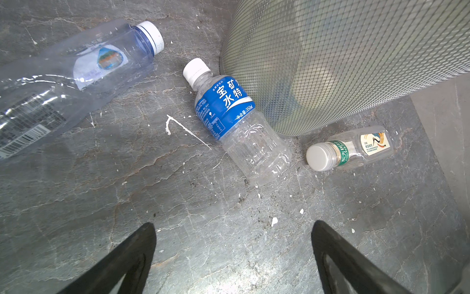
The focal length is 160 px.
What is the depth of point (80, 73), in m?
0.144
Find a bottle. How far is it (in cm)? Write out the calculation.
Pixel: (227, 113)
Edge pixels: (188, 62), (279, 175)
Apparent size = sqrt((279 - 188)^2 + (175 - 62)^2) = 145 px
Real size: about 16.0 cm
Depth = focal length * real size / apparent size = 160 * 16.0 / 145 = 17.7 cm
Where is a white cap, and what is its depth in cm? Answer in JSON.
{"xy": [147, 27], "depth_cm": 18.8}
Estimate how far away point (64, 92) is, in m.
0.137
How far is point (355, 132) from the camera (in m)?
0.273
